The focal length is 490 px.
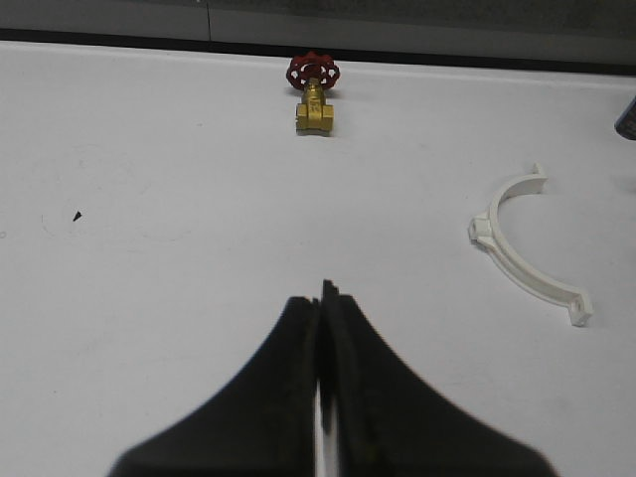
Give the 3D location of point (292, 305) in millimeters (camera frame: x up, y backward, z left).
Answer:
(-22, -122, 7)

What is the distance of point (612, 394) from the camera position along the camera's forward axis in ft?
1.085

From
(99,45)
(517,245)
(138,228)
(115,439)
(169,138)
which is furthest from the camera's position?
(99,45)

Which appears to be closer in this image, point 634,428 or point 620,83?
point 634,428

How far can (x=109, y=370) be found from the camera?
12.18 inches

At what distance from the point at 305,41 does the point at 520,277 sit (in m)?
0.337

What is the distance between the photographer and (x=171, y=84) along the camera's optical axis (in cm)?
49.2

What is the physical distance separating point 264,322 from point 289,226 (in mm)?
87

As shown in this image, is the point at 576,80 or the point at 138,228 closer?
the point at 138,228

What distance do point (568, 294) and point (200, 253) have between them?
27.6 centimetres

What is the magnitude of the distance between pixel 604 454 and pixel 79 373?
33.1cm

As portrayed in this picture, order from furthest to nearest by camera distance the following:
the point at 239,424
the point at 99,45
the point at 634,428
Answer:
the point at 99,45, the point at 634,428, the point at 239,424

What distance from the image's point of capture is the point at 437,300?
36.4cm

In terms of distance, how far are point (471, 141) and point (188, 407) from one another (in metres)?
0.349

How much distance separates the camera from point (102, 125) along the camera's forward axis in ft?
1.460

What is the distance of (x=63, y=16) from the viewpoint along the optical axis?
50.4 centimetres

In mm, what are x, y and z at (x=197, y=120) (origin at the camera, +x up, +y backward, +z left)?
(91, -462, 115)

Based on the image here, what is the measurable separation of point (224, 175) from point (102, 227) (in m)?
0.105

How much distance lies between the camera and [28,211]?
14.91 inches

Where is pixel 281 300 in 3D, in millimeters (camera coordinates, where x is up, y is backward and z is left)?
(-61, -352, 27)

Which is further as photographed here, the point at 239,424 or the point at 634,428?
the point at 634,428

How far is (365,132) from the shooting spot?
0.475 meters

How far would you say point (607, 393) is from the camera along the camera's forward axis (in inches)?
13.02
